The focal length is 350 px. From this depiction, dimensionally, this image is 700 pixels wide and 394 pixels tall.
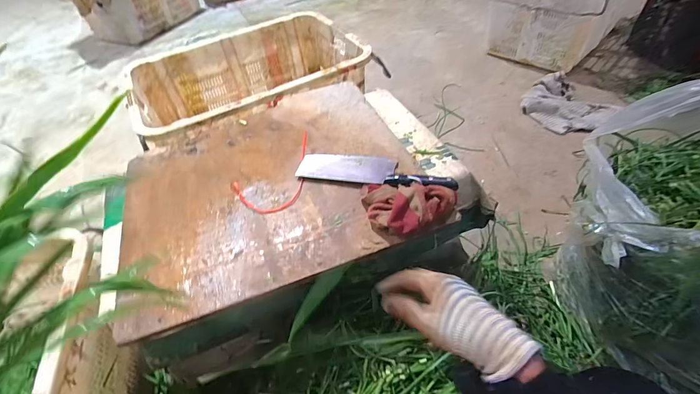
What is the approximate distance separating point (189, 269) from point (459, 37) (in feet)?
6.344

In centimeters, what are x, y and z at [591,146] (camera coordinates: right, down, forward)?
(46.1, -9.6, 67.8)

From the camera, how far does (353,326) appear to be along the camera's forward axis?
62.8 cm

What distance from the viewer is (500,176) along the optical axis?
4.037ft

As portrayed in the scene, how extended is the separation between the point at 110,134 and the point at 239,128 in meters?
1.069

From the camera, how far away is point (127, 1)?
212.6 cm

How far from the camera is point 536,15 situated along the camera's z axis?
1556 mm

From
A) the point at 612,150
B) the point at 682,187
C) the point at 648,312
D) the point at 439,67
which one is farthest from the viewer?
the point at 439,67

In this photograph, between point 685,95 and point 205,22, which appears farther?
point 205,22

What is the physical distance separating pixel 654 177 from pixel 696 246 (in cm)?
25.5

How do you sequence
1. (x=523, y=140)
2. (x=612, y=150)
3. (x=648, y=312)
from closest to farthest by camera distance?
1. (x=648, y=312)
2. (x=612, y=150)
3. (x=523, y=140)

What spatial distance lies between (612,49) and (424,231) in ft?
6.723

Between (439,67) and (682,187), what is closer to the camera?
(682,187)

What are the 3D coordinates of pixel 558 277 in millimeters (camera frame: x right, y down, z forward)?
(534, 208, 910)

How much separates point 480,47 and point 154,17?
2010 millimetres

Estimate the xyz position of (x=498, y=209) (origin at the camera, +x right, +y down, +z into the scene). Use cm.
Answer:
(46.5, 4.0, 111.2)

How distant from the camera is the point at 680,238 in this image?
507mm

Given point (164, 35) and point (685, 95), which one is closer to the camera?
point (685, 95)

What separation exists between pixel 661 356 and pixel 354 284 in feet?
1.812

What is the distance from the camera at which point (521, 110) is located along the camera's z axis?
1.478m

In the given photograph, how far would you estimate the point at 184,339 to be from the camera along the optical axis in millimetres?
609

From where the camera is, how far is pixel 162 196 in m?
0.653

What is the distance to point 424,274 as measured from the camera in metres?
0.379
